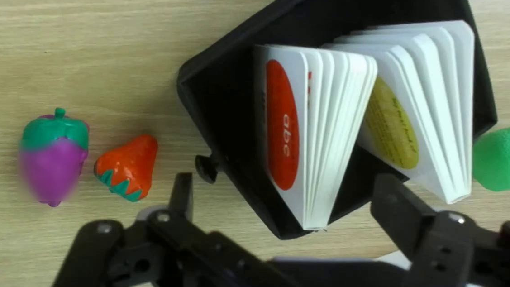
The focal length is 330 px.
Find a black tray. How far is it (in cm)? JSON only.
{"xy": [328, 8], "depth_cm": 24.6}
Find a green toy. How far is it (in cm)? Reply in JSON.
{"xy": [493, 145], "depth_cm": 27.2}
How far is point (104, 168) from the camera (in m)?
0.236
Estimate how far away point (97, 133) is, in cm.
26.6
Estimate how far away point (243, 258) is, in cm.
8.8
